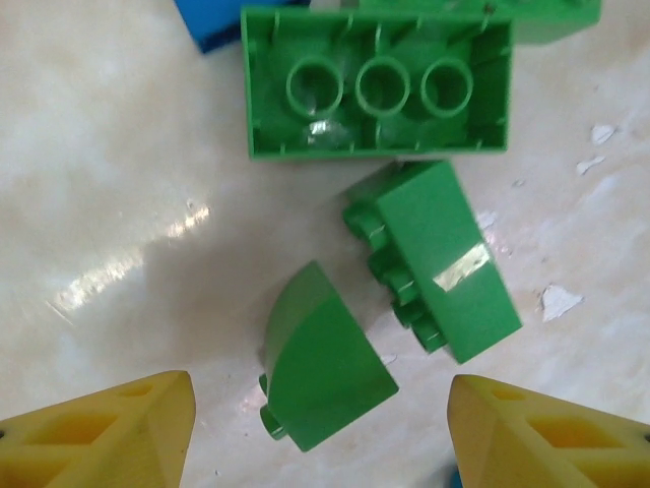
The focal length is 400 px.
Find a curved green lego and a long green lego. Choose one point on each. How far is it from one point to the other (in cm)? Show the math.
Curved green lego: at (325, 370), depth ≈ 9.6 cm
Long green lego: at (376, 92), depth ≈ 10.7 cm
Offset across the image ≈ 7.2 cm
Depth offset = 10.7 - 9.6 = 1.1 cm
Straight-line distance = √(offset across the image² + depth offset²) = √(7.2² + 1.1²) = 7.3 cm
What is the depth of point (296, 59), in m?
0.102
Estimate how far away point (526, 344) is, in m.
0.139
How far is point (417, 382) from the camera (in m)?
0.135
